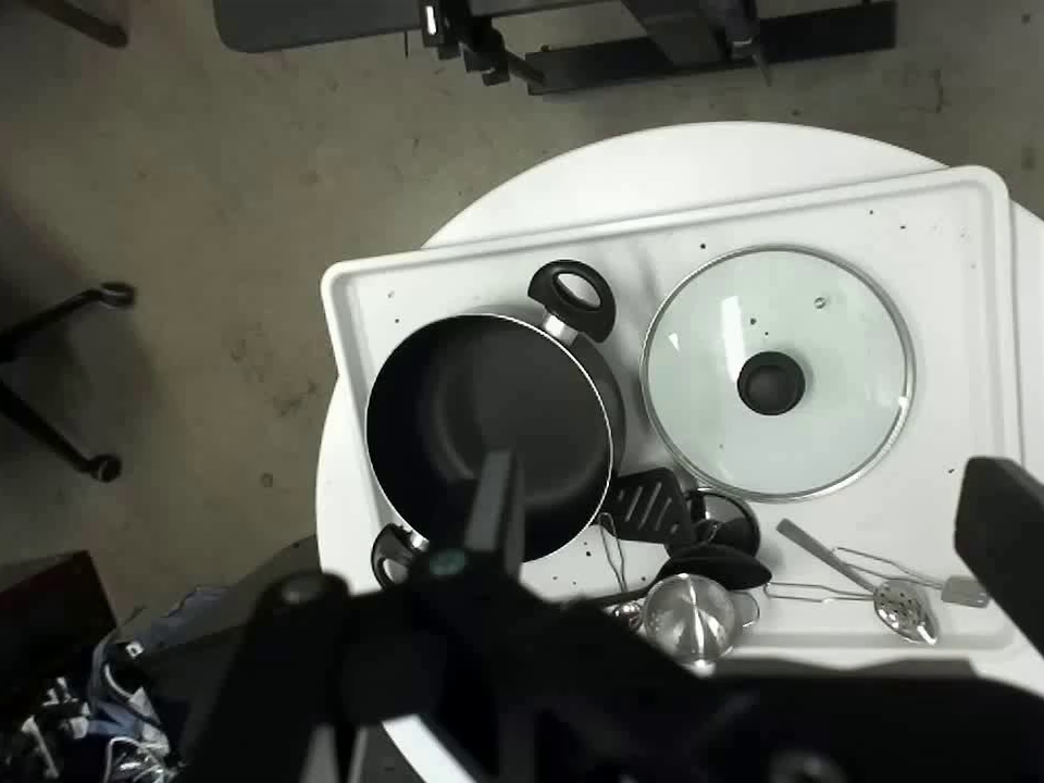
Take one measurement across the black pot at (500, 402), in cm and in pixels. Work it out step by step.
True size ≈ 26.5 cm
Opposite edges: (382, 492), (613, 376)
Size in pixels = sqrt((613 - 382)^2 + (492 - 376)^2) = 258 px
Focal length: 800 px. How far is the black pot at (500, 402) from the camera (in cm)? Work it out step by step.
Depth = focal length * true size / size in pixels = 800 * 26.5 / 258 = 82.2 cm
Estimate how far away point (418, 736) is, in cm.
97.9
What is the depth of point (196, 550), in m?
2.005
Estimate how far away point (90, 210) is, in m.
1.805
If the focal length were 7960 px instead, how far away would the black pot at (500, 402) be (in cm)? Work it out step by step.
Depth = focal length * true size / size in pixels = 7960 * 26.5 / 258 = 817.6 cm
